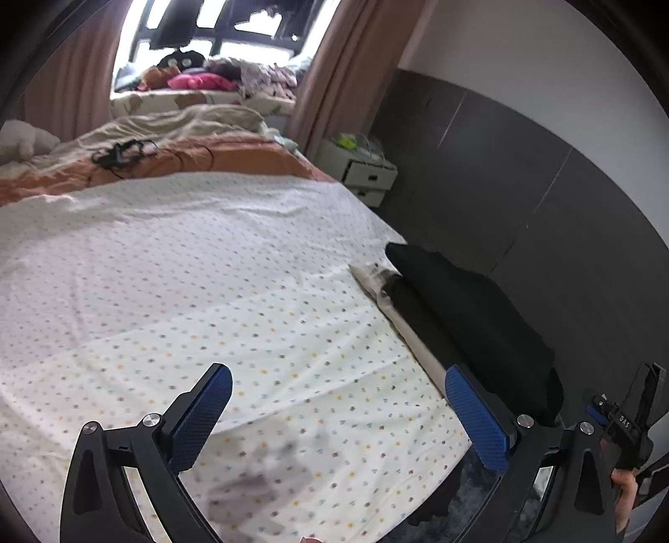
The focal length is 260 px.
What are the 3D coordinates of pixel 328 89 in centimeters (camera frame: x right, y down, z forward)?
(-5.9, -119.0, 118.2)

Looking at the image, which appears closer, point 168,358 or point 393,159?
point 168,358

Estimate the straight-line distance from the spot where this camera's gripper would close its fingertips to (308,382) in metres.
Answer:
0.225

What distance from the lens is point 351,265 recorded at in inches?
20.67

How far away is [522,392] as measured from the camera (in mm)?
301

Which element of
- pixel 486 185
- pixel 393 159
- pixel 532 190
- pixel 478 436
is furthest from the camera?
pixel 393 159

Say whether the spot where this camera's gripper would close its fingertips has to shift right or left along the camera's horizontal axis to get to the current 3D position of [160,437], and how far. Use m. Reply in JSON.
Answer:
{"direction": "left", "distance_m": 0.057}

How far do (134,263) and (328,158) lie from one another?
4.460 feet

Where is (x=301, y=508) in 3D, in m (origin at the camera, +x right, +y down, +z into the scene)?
(-0.043, 0.255, 0.217)

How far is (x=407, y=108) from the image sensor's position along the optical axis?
4.473 feet

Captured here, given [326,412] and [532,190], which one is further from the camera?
[532,190]

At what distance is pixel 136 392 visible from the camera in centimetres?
23.4

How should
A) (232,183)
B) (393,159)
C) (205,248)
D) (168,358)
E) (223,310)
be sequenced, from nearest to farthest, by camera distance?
(168,358) < (223,310) < (205,248) < (232,183) < (393,159)

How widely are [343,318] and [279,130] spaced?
4.819ft

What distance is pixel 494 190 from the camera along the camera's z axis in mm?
1112

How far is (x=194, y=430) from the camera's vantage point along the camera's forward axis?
7.2cm

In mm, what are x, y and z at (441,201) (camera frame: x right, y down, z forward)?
(615, -532, 1380)

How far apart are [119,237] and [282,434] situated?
1.615 feet

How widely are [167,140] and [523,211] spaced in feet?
5.119

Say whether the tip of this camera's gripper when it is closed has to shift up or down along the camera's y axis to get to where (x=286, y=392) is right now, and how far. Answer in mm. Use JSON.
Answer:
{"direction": "down", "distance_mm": 100}

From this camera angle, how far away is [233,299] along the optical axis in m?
0.393

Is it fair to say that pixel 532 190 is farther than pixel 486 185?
No

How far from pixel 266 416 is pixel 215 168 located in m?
0.635

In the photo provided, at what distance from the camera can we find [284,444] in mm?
270

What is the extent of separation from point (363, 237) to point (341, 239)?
72 mm

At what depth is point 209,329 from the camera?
0.341 metres

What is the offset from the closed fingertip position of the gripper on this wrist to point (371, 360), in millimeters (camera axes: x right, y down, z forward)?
(52, 72, 251)
